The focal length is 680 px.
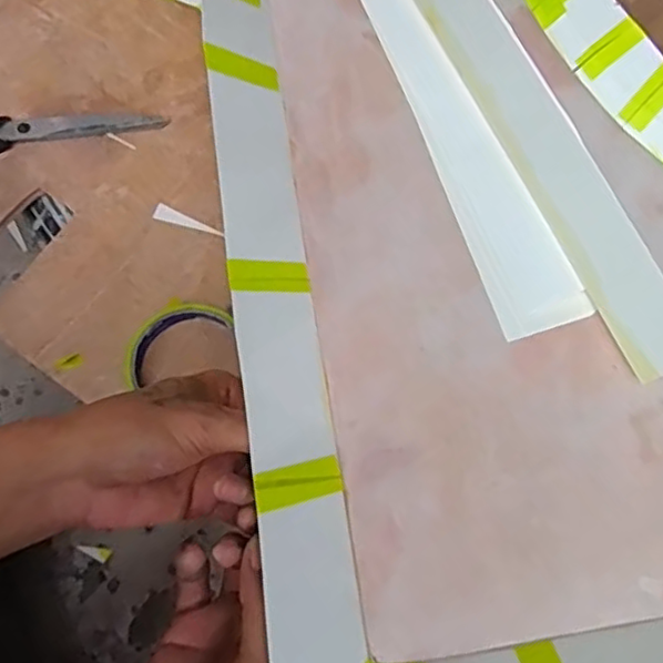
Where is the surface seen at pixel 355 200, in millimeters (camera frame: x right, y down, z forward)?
(14, -77, 392)

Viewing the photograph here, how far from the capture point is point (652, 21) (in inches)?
22.43

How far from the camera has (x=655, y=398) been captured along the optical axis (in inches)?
13.67

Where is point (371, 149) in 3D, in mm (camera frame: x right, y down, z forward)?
(24, -109, 400)

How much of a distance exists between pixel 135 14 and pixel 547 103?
0.397 meters

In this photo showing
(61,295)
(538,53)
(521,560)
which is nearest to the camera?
(521,560)

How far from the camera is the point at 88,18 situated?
23.69 inches

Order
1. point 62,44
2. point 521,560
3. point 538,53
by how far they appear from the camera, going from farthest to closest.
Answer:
point 62,44, point 538,53, point 521,560

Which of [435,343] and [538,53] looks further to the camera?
[538,53]

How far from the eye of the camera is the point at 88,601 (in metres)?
0.695

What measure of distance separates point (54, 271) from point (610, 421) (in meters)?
0.415

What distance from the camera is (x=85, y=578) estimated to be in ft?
2.303

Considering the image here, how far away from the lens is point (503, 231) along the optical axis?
1.241 ft

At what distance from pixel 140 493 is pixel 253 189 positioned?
0.566ft

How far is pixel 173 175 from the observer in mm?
552

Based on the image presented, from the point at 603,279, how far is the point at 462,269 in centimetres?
7.8

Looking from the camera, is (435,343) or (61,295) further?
(61,295)

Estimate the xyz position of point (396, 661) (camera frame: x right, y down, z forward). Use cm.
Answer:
(3.0, 15.1, 32.2)

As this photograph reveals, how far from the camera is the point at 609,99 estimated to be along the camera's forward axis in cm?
39.7

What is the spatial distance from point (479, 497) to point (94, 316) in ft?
1.077

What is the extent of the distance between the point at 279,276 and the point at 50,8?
41.4 cm

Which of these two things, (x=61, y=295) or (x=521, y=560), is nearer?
(x=521, y=560)

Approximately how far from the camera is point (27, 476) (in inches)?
13.03
